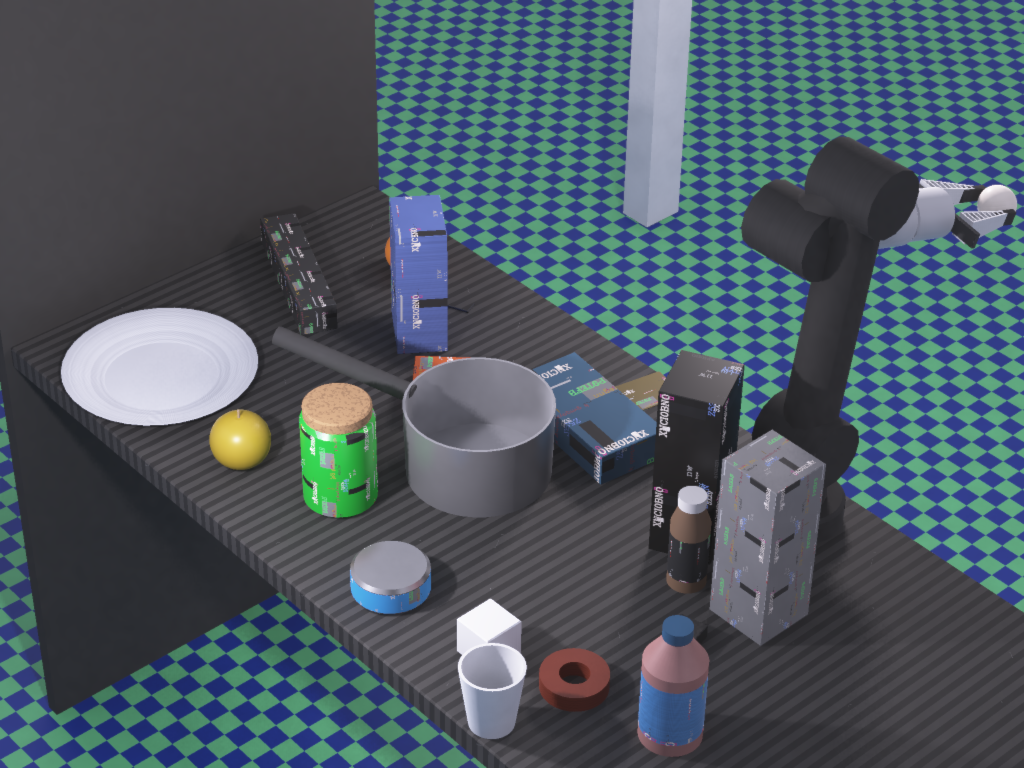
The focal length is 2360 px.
From the camera, how far is the ball at (996, 199) in meters?
2.56
From where the camera sits, does the point at (329, 751) lie nearer than the cup at (491, 688)?
Nope.
For this image, determine the depth of the box at (418, 274). In meters, please.
2.77
What's the distance to the can at (390, 577) from the camera position in meters?
2.47
depth of the point at (784, 598)
In meters, please.
2.43
For this image, determine the depth of the point at (1, 310). In meters, please.
2.80
depth of the point at (604, 329)
In meters, please.
3.93
Does the camera see the point at (721, 335) from a shorter distance than the point at (404, 306)?
Nope.
